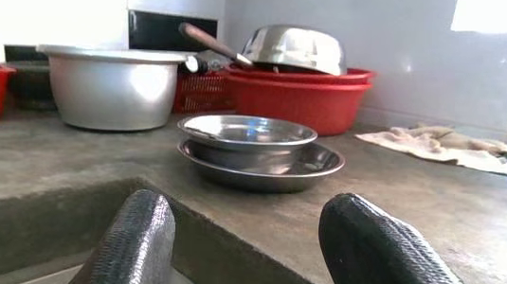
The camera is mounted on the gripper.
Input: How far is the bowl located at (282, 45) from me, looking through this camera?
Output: Around 0.663 m.
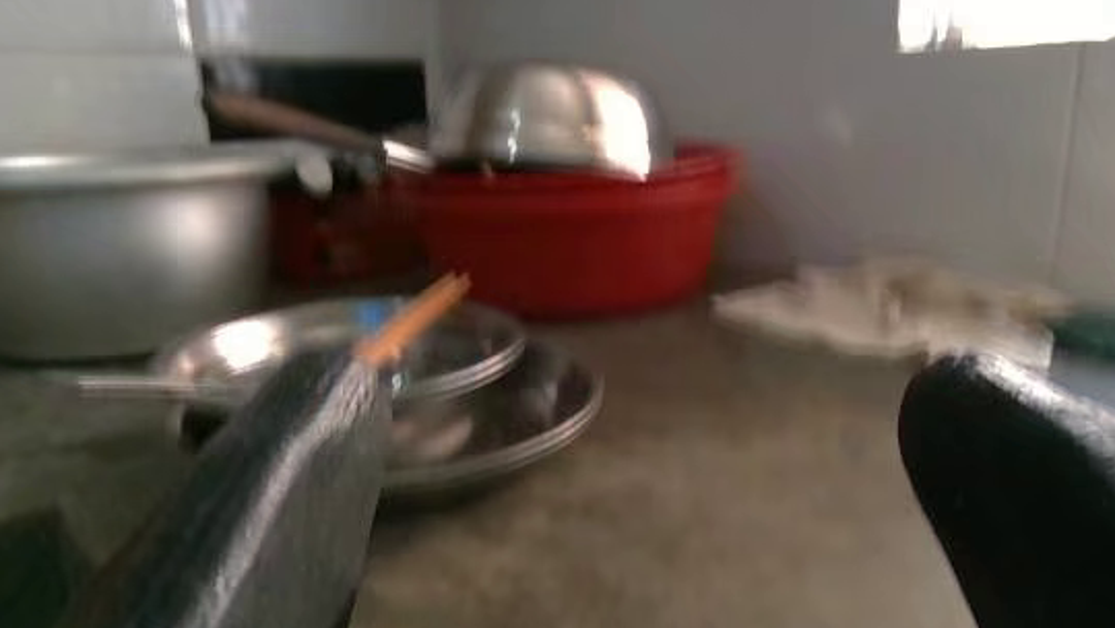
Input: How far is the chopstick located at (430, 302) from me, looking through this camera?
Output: Around 0.416 m.
